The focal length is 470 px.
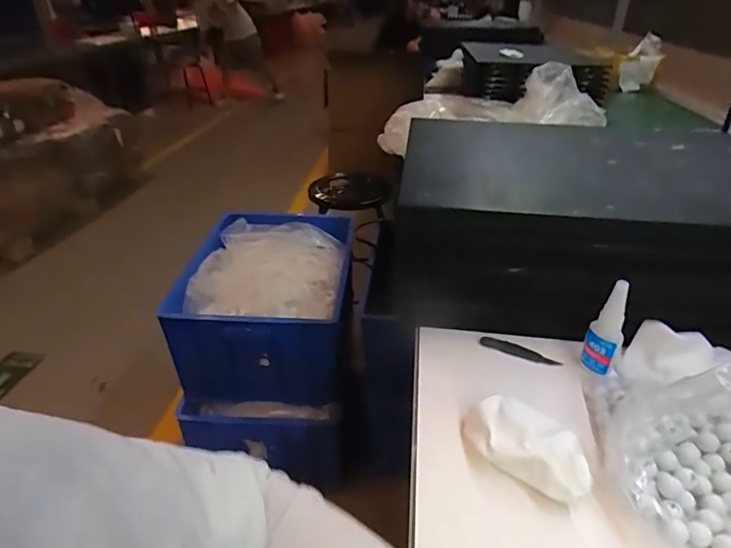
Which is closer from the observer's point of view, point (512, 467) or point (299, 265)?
point (512, 467)

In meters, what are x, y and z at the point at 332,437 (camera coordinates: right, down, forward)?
(-0.080, 0.400, 1.136)

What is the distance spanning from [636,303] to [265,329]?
0.74 meters

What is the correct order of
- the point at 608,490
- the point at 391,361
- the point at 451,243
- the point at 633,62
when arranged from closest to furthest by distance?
1. the point at 608,490
2. the point at 451,243
3. the point at 391,361
4. the point at 633,62

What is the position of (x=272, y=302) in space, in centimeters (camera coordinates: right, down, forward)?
(-23.3, 7.2, 116.8)

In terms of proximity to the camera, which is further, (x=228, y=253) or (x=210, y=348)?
(x=228, y=253)

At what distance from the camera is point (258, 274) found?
3.852 ft

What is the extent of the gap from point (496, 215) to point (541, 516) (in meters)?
0.26

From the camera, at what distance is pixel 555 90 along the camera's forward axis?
1135 mm

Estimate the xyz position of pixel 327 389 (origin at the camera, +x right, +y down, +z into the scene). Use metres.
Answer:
(-0.096, 0.293, 1.186)

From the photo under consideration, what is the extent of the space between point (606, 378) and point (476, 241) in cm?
19.1

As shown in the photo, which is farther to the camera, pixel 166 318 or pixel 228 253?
pixel 228 253

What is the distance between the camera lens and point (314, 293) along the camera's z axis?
1.22 m

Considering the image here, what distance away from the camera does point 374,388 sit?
1.18m

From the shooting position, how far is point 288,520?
0.29m

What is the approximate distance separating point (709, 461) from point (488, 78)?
1.21 metres

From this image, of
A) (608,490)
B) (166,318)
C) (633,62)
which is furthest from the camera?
(633,62)

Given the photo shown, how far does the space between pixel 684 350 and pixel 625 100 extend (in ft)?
6.00

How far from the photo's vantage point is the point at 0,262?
7.292 ft

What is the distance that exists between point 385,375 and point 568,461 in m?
0.79

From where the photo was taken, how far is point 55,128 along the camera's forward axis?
6.853 feet

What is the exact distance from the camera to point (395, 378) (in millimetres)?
1157

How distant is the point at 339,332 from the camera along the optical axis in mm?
1067
